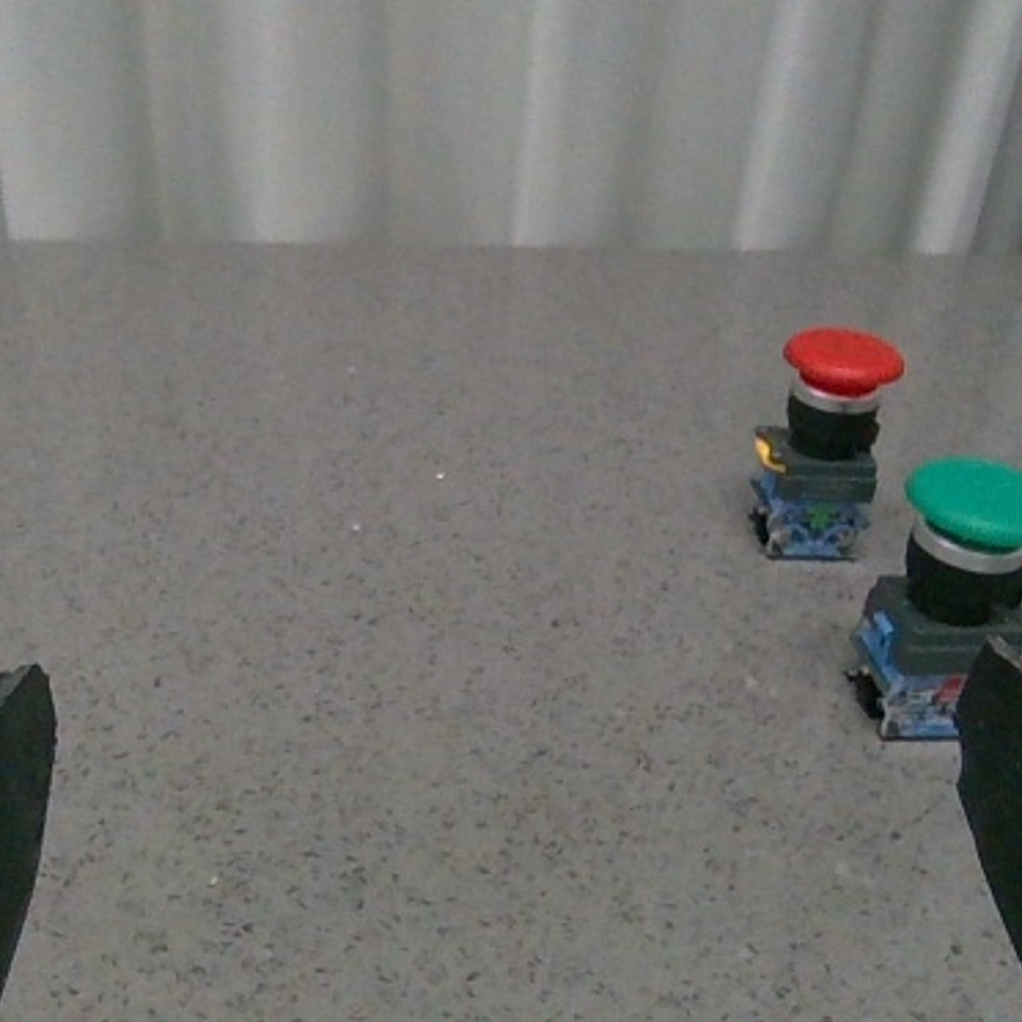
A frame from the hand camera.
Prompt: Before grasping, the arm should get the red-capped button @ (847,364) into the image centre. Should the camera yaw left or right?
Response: right

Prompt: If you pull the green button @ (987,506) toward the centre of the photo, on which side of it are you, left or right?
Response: left

